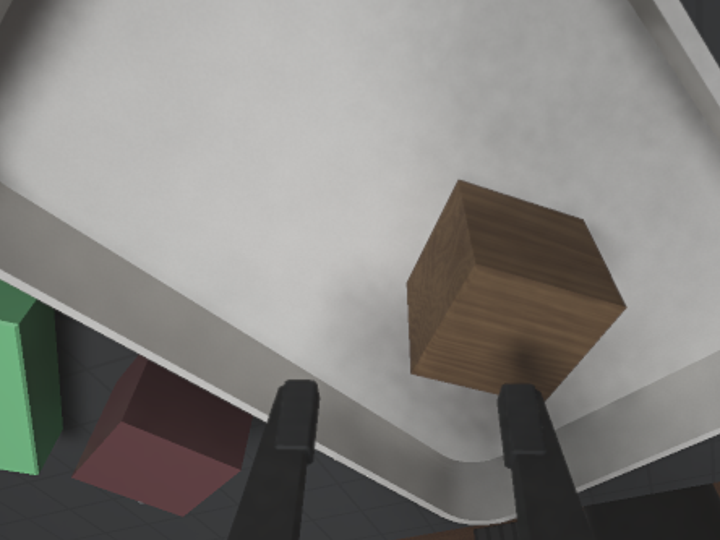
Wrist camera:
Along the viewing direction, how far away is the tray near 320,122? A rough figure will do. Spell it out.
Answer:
Fifteen centimetres.
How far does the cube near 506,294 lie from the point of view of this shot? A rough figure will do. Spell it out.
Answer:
Thirteen centimetres.
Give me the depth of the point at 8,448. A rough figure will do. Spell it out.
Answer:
Twenty-one centimetres.
